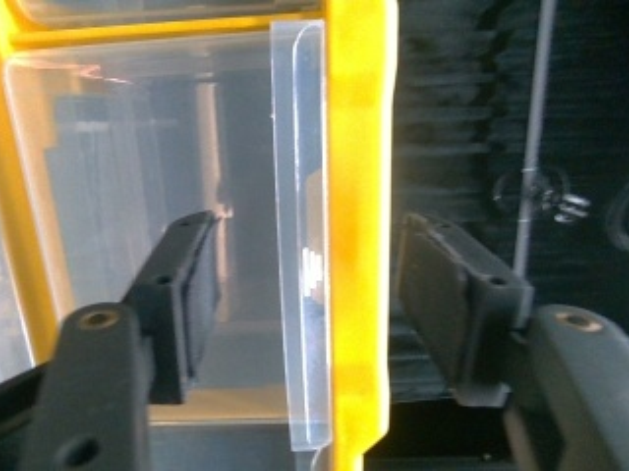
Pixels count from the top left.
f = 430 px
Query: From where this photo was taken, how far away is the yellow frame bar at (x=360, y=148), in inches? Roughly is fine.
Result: Estimated at 5 in.
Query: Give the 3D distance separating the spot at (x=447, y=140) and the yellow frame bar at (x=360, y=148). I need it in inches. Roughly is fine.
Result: 82 in
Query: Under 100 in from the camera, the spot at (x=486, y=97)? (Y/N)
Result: Y
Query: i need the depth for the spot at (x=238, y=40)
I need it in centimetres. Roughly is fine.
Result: It's 11 cm away.
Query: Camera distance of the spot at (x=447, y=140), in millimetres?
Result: Around 2068 mm.
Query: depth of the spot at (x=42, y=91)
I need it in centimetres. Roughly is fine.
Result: 11 cm or so.
